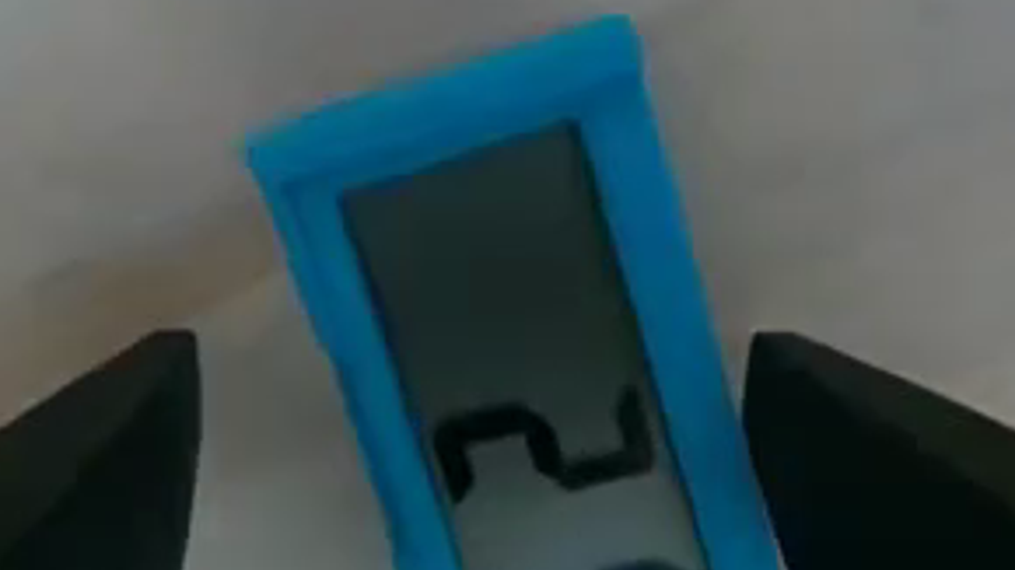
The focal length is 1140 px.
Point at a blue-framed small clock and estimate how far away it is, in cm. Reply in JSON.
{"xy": [470, 190], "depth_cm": 9.9}
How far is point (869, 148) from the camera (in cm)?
11.3
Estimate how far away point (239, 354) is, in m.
0.115
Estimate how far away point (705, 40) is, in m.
0.111
